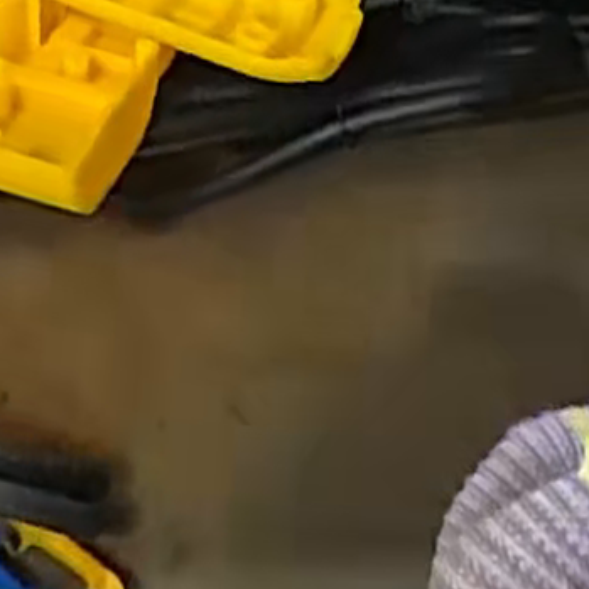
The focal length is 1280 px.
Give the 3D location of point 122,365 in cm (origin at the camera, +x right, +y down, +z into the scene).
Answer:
(-4.5, 1.8, 34.3)

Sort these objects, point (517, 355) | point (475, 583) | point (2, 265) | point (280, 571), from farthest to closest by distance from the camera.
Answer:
point (2, 265) → point (517, 355) → point (280, 571) → point (475, 583)

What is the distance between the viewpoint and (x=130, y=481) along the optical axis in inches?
12.70

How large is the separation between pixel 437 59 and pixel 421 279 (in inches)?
3.74

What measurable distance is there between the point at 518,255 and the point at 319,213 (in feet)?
0.195

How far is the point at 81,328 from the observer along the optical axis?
1.153 ft

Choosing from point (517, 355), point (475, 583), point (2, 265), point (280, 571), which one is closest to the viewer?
point (475, 583)

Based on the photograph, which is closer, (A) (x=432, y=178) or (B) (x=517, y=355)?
(B) (x=517, y=355)

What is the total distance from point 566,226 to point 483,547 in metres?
0.200

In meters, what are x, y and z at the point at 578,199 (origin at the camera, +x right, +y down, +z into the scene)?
(0.082, -0.027, 0.365)

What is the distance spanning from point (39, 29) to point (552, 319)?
165mm

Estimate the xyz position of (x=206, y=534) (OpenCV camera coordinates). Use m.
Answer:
(-0.020, 0.055, 0.307)

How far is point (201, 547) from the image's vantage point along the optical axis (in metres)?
0.305

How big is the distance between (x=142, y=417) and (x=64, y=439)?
0.067 ft

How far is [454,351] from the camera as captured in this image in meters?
0.337

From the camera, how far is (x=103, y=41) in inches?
14.29

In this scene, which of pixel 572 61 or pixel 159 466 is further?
pixel 572 61

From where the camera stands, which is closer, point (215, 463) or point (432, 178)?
point (215, 463)

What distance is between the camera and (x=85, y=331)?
351mm

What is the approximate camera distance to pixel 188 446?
1.066ft

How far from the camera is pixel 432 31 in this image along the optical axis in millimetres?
410

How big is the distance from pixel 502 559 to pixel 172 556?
0.147m

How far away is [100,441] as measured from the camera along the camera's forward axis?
333 millimetres
